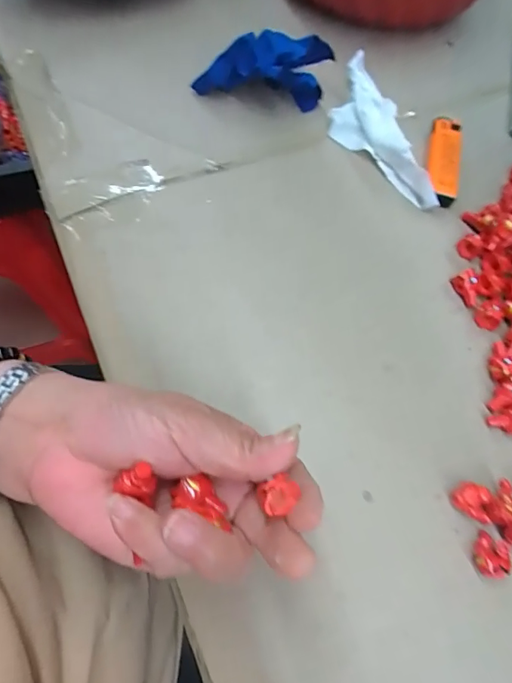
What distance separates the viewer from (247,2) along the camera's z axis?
0.482 meters

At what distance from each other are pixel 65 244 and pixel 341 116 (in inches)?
9.44

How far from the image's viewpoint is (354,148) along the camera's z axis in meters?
0.353

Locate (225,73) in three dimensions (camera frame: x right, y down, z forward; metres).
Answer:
(-0.024, -0.214, 0.344)

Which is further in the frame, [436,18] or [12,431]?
[436,18]

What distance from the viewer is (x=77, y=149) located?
1.107 ft

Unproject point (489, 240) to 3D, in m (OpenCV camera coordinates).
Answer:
(0.166, -0.072, 0.308)

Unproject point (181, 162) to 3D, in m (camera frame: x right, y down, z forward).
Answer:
(-0.056, -0.135, 0.326)

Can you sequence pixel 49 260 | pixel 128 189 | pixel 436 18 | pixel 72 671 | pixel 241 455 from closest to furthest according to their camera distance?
pixel 241 455 → pixel 72 671 → pixel 128 189 → pixel 436 18 → pixel 49 260

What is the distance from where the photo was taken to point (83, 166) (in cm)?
32.9

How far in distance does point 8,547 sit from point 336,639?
171mm

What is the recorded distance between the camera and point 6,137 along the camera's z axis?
0.574 meters

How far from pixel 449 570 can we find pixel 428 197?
25.5cm

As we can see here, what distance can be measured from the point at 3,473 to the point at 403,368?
9.33 inches

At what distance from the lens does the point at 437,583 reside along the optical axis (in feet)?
0.776

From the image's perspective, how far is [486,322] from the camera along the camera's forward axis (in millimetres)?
299

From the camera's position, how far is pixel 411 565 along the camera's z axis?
0.786 feet

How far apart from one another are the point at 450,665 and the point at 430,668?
1.1 cm

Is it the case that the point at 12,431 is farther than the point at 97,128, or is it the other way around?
the point at 97,128

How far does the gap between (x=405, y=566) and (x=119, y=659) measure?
0.164m

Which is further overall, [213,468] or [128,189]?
[128,189]

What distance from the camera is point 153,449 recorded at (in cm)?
18.1

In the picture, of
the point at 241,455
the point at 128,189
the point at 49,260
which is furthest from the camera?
the point at 49,260
